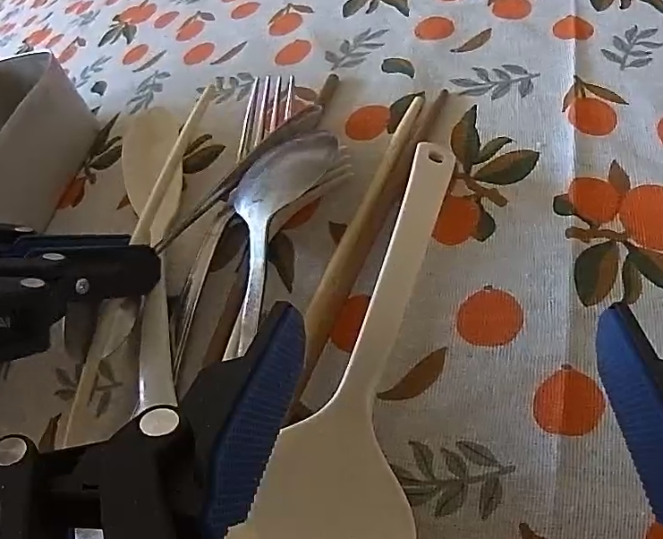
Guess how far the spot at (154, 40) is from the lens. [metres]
0.337 m

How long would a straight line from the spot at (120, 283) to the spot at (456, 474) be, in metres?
0.128 m

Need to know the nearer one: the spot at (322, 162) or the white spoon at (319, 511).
the white spoon at (319, 511)

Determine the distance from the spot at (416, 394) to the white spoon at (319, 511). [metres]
0.047 m

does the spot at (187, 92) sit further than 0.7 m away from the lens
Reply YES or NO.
NO

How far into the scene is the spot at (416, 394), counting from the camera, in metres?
0.162 m

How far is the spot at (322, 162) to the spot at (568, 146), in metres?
0.093 m

